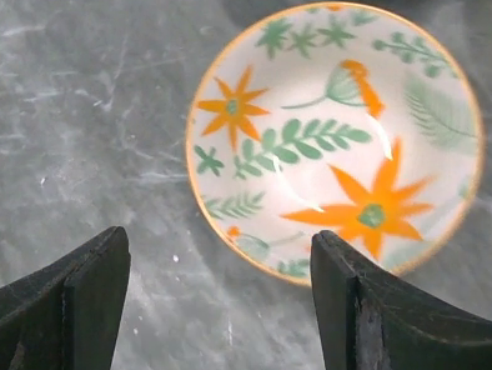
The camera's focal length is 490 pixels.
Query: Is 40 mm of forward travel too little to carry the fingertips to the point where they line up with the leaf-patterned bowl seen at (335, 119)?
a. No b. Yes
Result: b
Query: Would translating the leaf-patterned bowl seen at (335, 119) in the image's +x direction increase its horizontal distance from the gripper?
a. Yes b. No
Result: a
